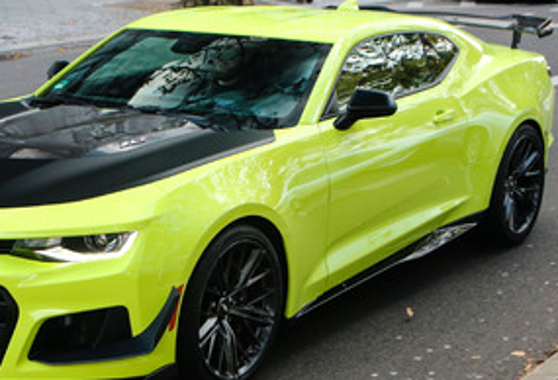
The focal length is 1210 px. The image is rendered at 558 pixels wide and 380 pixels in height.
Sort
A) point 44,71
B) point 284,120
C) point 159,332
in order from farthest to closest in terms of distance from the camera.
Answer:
point 44,71 > point 284,120 > point 159,332

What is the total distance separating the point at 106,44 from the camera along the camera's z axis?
653 centimetres

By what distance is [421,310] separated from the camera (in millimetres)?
6411

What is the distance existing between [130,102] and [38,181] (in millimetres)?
1241

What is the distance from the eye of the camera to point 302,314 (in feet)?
17.9

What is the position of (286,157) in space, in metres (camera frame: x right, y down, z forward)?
(0.03, -0.14, 5.30)

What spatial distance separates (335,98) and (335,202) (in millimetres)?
536

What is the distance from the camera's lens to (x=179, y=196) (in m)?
4.70

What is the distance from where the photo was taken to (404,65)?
21.5 ft

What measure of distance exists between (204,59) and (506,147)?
6.98 ft

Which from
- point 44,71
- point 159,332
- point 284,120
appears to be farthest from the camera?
point 44,71

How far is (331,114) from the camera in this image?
226 inches

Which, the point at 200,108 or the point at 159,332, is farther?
the point at 200,108

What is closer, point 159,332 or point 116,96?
point 159,332

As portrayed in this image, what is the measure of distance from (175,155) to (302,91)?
976 millimetres

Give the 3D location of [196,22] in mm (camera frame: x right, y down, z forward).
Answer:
(-437, -889, 6396)

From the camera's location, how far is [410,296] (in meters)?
6.64

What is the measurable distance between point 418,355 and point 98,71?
7.15 feet

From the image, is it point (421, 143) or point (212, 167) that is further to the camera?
point (421, 143)

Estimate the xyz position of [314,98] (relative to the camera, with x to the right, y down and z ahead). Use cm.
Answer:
(16, -43, 571)

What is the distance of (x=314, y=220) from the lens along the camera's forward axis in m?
5.44

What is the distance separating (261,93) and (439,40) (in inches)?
63.4

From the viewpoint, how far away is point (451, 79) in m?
6.85
